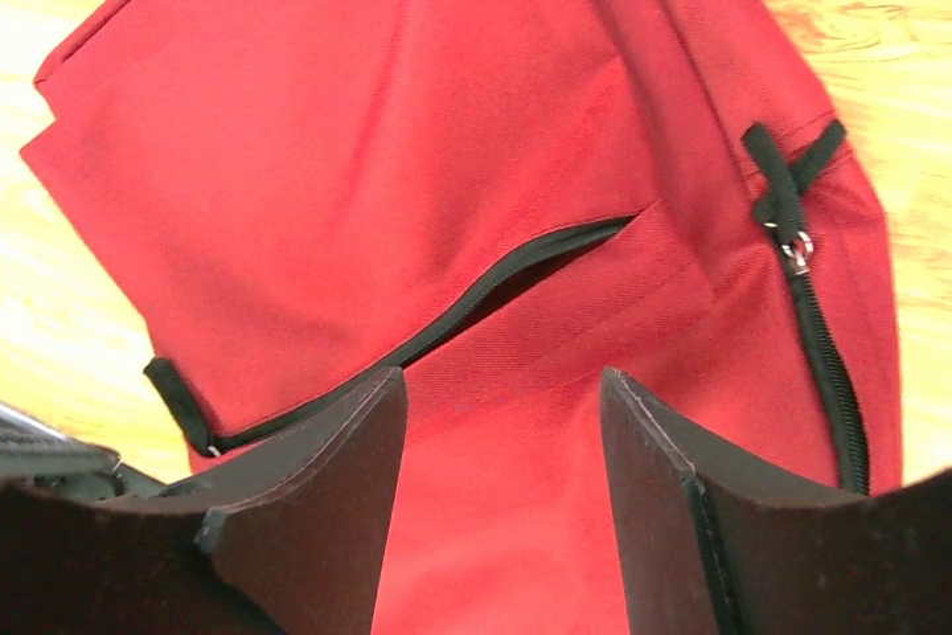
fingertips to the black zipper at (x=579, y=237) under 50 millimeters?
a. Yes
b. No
b

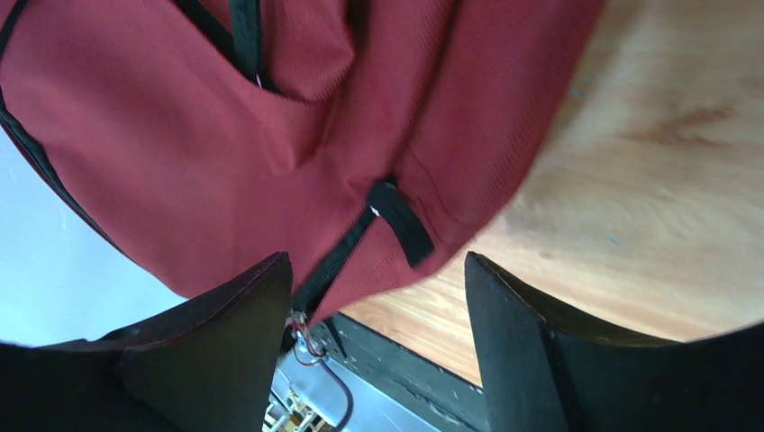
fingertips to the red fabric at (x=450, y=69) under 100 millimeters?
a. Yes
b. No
a

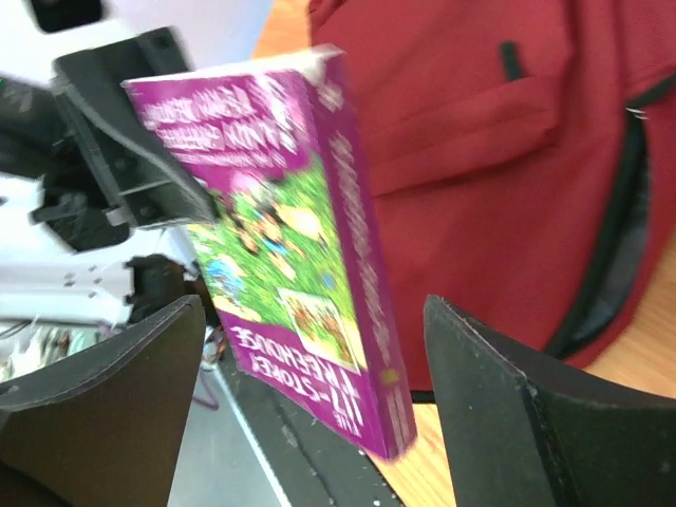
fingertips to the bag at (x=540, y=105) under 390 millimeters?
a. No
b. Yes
b

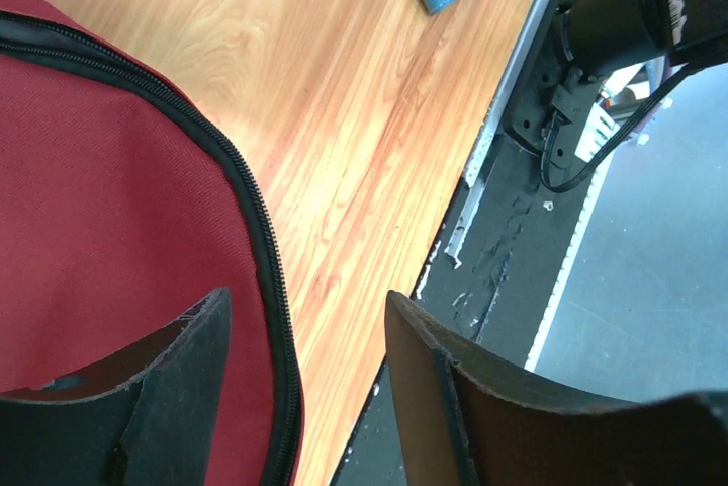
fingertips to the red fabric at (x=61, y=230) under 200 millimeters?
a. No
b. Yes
b

